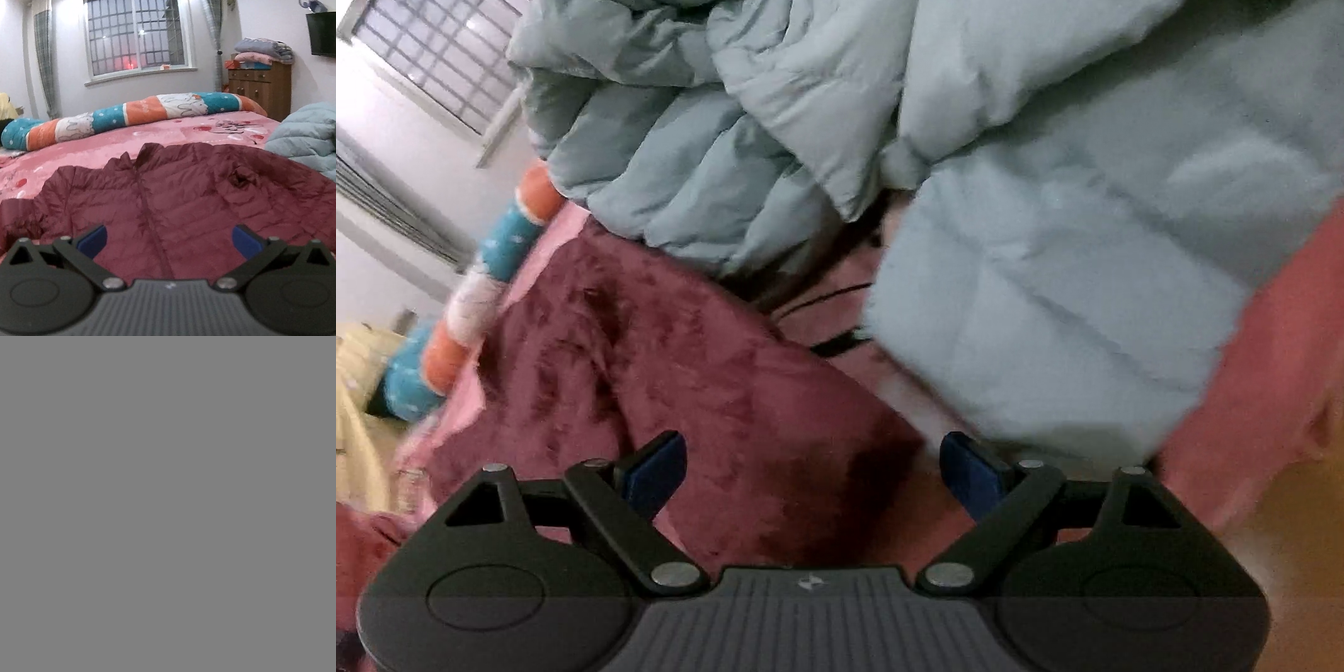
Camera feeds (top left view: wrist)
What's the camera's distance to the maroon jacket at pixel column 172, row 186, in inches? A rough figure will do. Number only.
17
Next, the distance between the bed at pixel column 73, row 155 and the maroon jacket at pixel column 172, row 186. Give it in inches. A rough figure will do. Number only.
22
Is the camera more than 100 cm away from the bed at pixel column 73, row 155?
No
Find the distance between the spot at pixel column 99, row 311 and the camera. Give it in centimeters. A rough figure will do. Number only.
4
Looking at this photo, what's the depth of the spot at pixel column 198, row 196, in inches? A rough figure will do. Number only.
16
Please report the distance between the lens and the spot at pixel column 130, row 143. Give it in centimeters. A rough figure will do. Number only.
81
